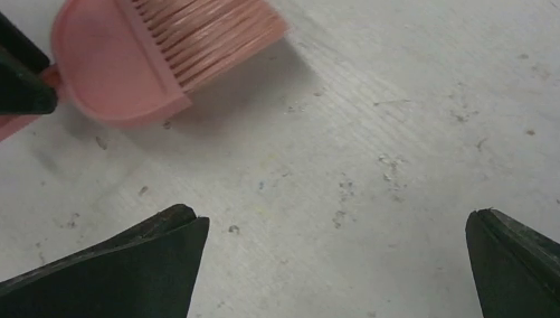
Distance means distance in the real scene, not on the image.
- Between pixel (209, 146) and pixel (364, 263), how far is it? No need to be exact. Write numbers in words.
- twelve centimetres
- Is the distance from the camera to pixel (448, 54) greater than the distance to pixel (35, 246)? Reply YES or NO.
- NO
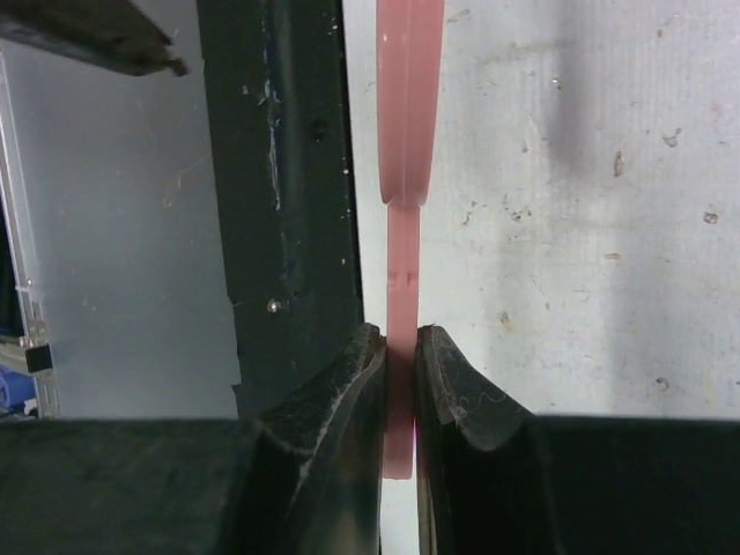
- Between pixel (185, 71) and pixel (541, 140), how far is it? No need to be exact. Write numbers in words.
- thirty centimetres
- Is the distance from the camera to pixel (411, 139) greater than the distance to pixel (534, 449)? Reply YES or NO.
- YES
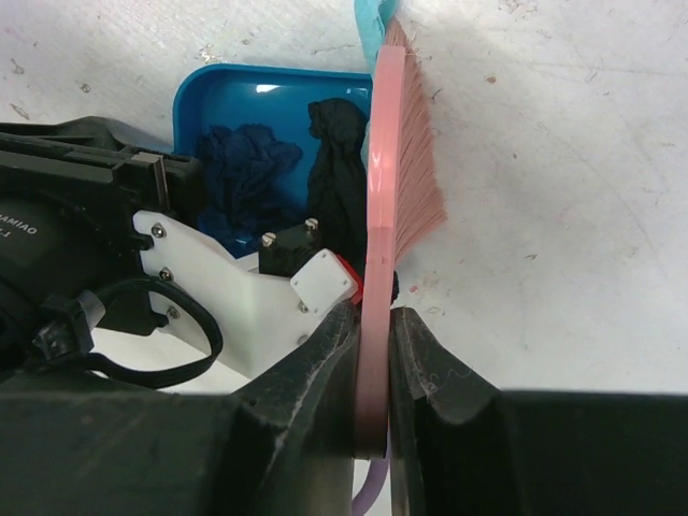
- Between pixel (534, 30) and pixel (371, 75), how far is it? No need to be exact. Write numbers in words.
- eight centimetres
- Is the distance from the camera to pixel (371, 75) greater than the distance to pixel (331, 456)? Reply YES or NO.
- YES
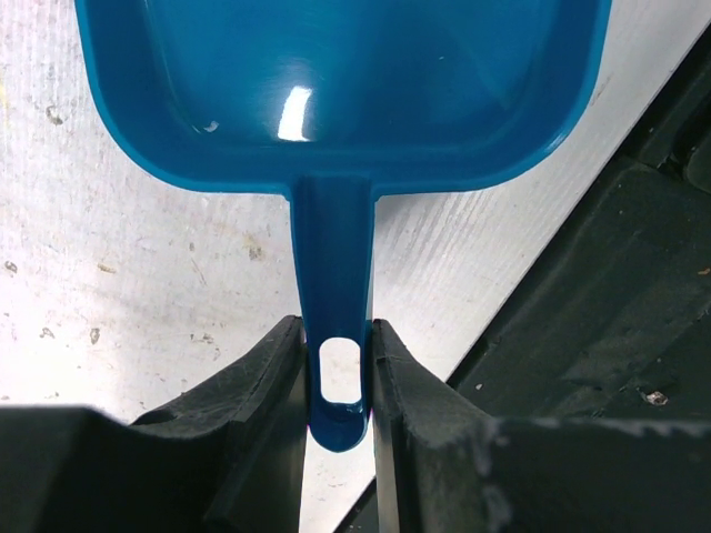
- Between pixel (100, 176) and pixel (466, 329), how far is it? No need to be exact. Write numbers in words.
- fifteen centimetres
- Is the distance from the camera to pixel (374, 140) greater than the distance to pixel (100, 176)? Reply YES or NO.
- NO
